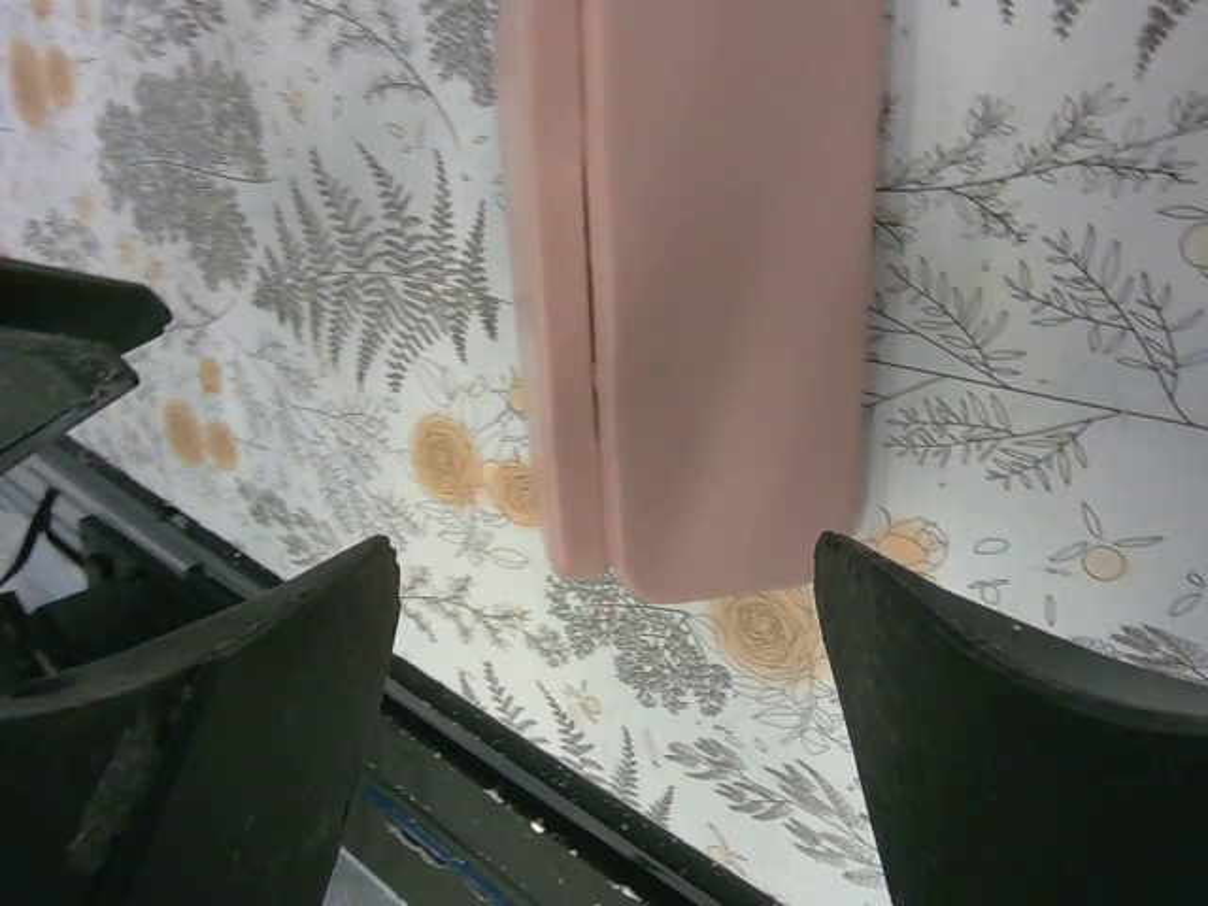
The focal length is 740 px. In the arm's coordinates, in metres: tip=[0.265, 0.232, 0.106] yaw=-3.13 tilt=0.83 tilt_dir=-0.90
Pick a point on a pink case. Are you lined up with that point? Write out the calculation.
Pink case: pixel (689, 140)
Where the gripper would land if lowered straight down: (721, 492)
Offset right in the picture ≈ -0.007 m
Offset up in the picture ≈ 0.085 m
Picture right, in the arm's axes = (cos(yaw), sin(yaw)) = (cos(-3.13), sin(-3.13)) = (-1.000, -0.012)
Picture up, in the arm's axes = (-sin(yaw), cos(yaw)) = (0.012, -1.000)
Move = offset right × picture right + offset up × picture up = -0.007 × (-1.000, -0.012) + 0.085 × (0.012, -1.000) = (0.008, -0.085) m
New position = tip + move = (0.265, 0.232) + (0.008, -0.085) = (0.273, 0.147) m
Length of the move = √(0.008² + (-0.085)²) = 0.085 m
Lined up (within 0.02 m)? 0.085 ≥ 0.02, so no
